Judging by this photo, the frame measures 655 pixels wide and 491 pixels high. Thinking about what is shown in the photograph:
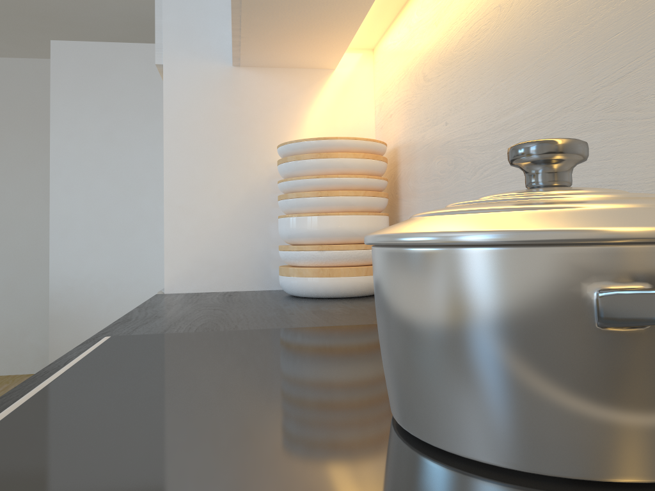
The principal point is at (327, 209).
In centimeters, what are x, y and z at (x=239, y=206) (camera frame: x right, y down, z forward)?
(-23, -1, 150)

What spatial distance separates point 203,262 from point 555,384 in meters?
1.27

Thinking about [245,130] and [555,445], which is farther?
[245,130]

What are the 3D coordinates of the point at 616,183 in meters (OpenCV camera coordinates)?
(0.30, -0.03, 0.58)

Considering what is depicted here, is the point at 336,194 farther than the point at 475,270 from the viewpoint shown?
Yes

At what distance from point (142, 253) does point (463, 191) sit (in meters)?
3.06

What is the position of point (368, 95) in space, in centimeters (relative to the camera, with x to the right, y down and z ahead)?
(11, -32, 157)

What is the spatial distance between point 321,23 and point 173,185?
0.57 metres

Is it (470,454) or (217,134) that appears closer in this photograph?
(470,454)

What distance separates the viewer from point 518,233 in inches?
11.2

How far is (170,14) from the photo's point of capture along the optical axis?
59.0 inches

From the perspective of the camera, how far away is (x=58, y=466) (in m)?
0.33

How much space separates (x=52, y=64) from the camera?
3640 millimetres

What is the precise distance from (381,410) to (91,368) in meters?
0.32

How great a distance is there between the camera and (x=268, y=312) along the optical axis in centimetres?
103

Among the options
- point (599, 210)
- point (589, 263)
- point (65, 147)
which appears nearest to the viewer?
point (589, 263)

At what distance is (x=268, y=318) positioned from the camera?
0.95 meters

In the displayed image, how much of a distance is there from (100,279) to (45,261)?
1.56m

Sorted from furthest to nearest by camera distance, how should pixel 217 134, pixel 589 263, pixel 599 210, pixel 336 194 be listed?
1. pixel 217 134
2. pixel 336 194
3. pixel 599 210
4. pixel 589 263

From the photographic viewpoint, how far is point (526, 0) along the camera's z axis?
0.75 m

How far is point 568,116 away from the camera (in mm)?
661

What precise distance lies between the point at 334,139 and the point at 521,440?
0.99m

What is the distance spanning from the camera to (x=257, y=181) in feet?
4.96
